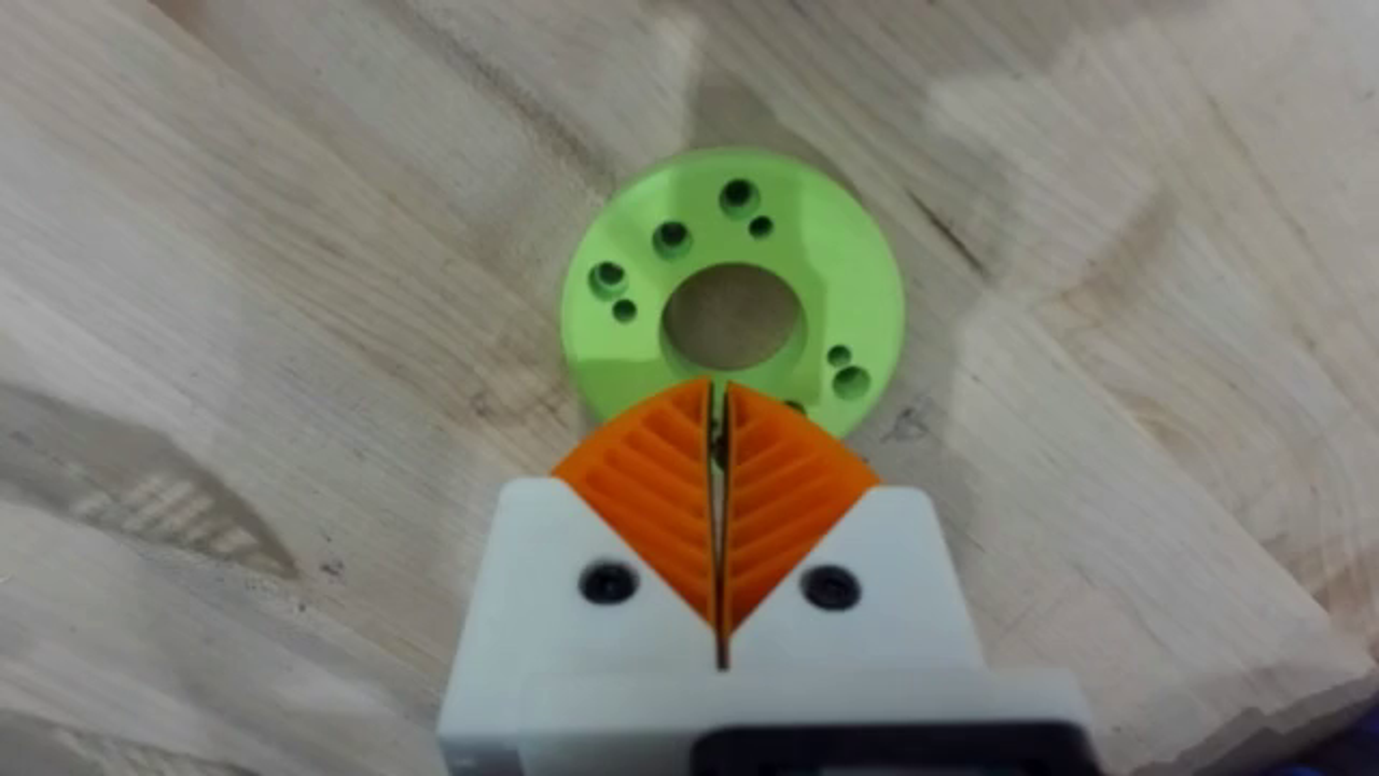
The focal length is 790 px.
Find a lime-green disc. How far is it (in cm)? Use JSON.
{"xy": [729, 205], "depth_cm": 19.1}
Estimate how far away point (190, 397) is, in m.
0.231
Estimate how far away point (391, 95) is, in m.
0.196
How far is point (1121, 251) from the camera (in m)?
0.211
